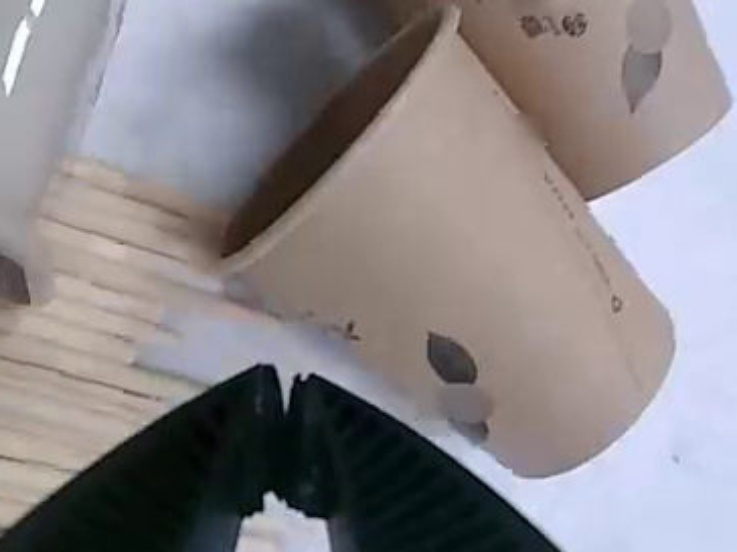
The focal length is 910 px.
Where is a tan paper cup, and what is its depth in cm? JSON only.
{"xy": [420, 227], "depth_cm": 17.1}
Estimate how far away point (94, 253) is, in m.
0.221
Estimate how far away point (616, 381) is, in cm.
20.0
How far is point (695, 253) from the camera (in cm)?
25.7
